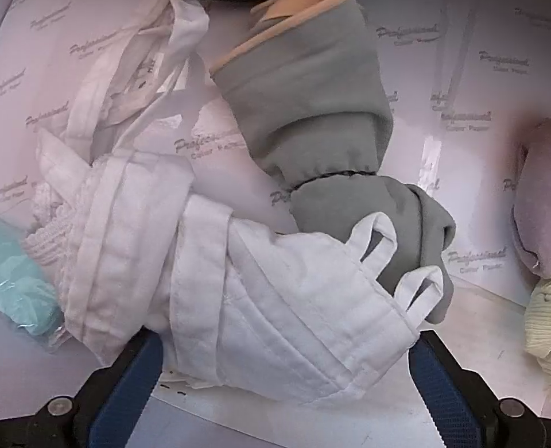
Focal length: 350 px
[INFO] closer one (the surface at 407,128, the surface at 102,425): the surface at 102,425
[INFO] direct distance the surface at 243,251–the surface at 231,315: 0.8 inches
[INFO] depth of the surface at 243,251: 4.1 inches
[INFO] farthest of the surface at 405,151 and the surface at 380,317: the surface at 405,151
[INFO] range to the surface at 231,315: 4.2 inches
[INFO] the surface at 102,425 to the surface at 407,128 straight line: 6.1 inches
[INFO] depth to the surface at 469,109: 5.7 inches
